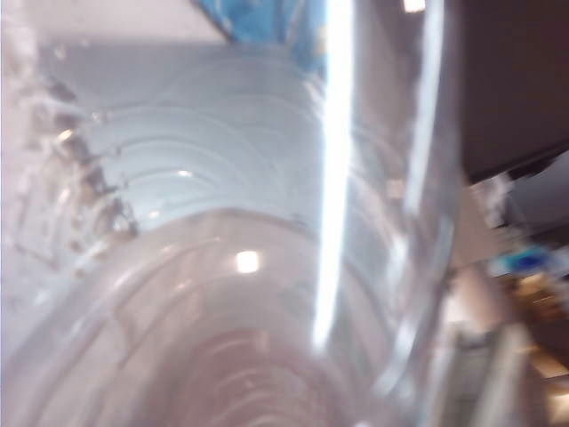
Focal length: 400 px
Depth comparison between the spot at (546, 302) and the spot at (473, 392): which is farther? the spot at (546, 302)
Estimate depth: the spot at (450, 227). Its depth is about 20.0 inches.
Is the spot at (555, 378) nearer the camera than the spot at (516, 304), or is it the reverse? The spot at (555, 378) is closest.
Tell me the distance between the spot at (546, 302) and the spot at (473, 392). ~10.2 inches
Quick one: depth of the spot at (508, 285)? I'd estimate 22.5 inches.
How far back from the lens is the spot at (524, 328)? 20.7 inches from the camera.
